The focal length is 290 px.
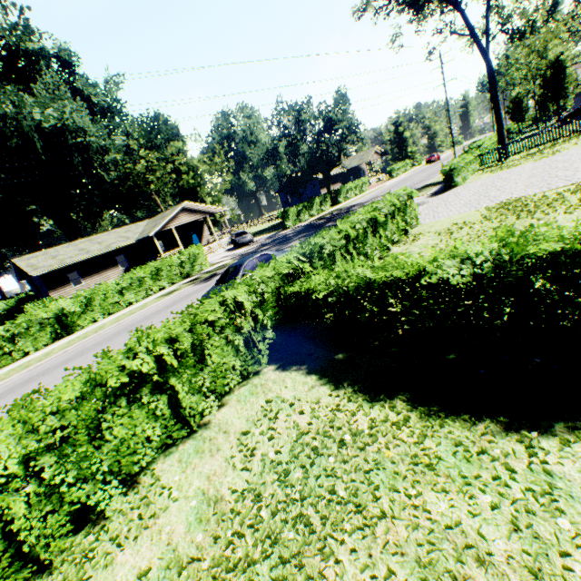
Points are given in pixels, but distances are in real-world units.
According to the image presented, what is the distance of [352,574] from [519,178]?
1921cm

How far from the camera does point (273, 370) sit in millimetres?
6746

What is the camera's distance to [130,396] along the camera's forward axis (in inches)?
189

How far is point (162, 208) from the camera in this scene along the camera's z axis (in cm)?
5441

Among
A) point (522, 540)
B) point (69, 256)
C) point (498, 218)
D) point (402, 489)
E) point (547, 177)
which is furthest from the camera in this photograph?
point (69, 256)

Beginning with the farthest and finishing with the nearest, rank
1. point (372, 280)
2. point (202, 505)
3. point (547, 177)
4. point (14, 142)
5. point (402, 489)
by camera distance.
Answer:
point (14, 142) → point (547, 177) → point (372, 280) → point (202, 505) → point (402, 489)

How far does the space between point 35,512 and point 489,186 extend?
70.6 ft

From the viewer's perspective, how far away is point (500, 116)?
2566cm

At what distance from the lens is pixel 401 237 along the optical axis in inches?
506

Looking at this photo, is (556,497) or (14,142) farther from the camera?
(14,142)

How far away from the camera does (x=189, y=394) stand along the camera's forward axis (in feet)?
18.2

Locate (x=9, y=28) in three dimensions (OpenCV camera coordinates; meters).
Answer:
(-39.68, -36.99, 41.03)

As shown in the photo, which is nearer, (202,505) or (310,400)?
(202,505)

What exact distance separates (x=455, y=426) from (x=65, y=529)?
556 centimetres

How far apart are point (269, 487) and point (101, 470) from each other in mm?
2526

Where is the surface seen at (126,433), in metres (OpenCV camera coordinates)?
(-2.75, 2.40, 4.87)

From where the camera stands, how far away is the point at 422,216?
16328 mm

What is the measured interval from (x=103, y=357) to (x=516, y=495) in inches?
240

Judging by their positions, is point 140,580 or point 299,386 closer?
point 140,580

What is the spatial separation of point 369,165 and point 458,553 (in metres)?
77.2

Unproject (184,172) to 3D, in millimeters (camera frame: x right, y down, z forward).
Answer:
(-20820, -23322, 57188)

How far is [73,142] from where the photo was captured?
1417 inches

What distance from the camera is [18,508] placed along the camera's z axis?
3705 mm
